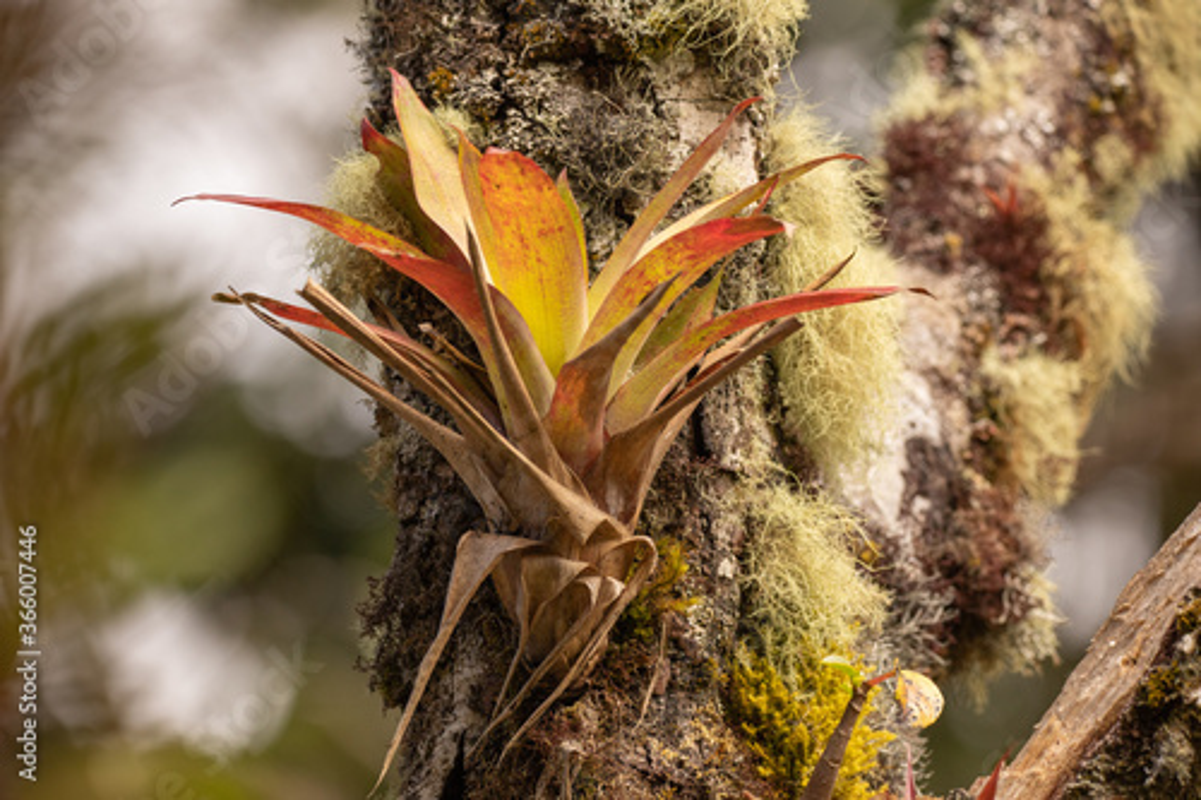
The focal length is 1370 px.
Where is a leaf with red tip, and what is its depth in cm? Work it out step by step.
Position in the image: (433, 282)
Edges: (198, 195), (553, 383)
Span in the image = √((553 − 198)² + (383 − 195)²) = 402 px
Real span ≈ 24.3 cm
Distance = focal length × real span / span in the image = 1370 × 24.3 / 402 = 82.8 cm
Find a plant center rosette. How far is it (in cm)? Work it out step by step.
Position in the image: (548, 368)
Edges: (524, 157), (572, 681)
Span in the image = √((572 − 524)² + (681 − 157)²) = 526 px
Real span ≈ 31.7 cm
Distance = focal length × real span / span in the image = 1370 × 31.7 / 526 = 82.6 cm
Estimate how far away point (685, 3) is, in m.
0.982
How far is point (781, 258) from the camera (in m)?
1.045
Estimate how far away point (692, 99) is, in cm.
99.9
